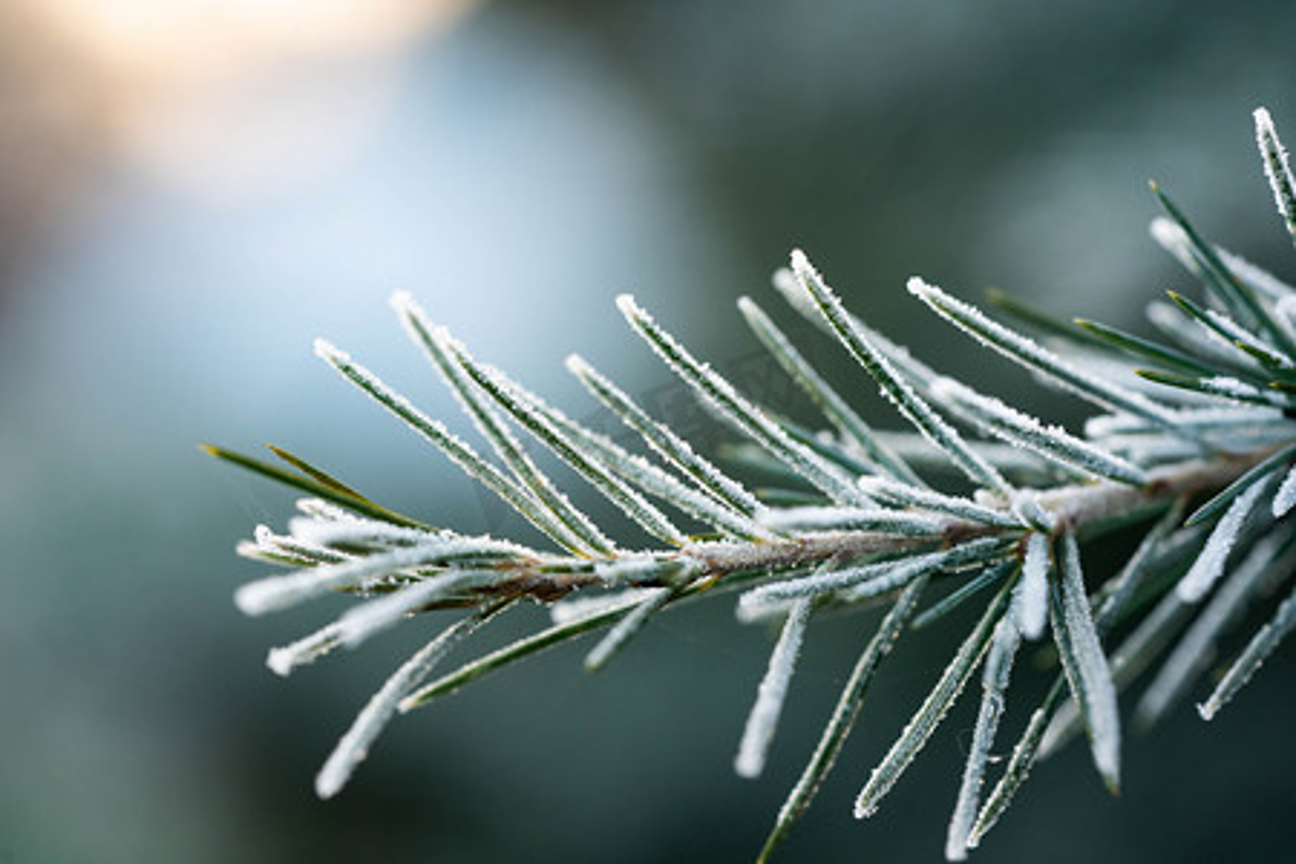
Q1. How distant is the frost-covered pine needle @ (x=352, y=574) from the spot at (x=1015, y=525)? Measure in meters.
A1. 0.065

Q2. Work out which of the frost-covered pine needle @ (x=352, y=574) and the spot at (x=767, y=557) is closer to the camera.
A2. frost-covered pine needle @ (x=352, y=574)

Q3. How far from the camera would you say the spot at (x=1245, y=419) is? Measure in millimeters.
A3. 154

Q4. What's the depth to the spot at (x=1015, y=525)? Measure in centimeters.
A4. 14.8

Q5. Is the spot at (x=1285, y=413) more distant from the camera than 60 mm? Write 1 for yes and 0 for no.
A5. 1

